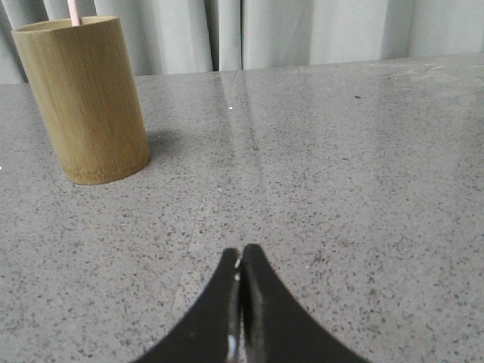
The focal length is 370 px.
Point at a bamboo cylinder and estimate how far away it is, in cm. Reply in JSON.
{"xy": [78, 68], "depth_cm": 27.9}
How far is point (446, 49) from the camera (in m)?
0.63
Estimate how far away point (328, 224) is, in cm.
25.2
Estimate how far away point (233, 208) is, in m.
0.28
